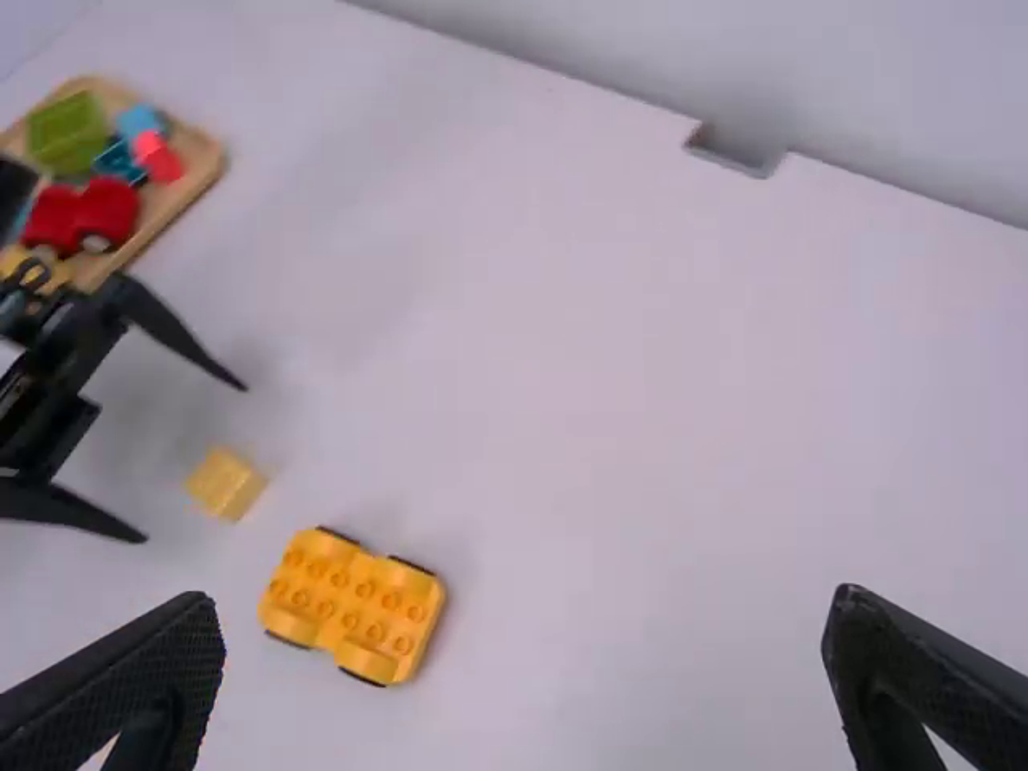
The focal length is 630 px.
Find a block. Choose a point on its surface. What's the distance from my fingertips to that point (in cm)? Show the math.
Where the fingertips would meet: pixel (520, 623), depth ~ 9.5 cm
Block: pixel (222, 482), depth ~ 37.8 cm
Forward = object depth - fingertip depth = 37.8 - 9.5 = 28.3 cm
Right of the fingertips ~ -17.8 cm
Down from the fingertips ~ 1.9 cm
Distance = sqrt(forward**2 + right**2 + down**2) = sqrt(28.3**2 + (-17.8)**2 + 1.9**2) = 33.5 cm
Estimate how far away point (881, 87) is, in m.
0.377
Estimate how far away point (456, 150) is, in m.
0.490
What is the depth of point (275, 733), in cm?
32.6
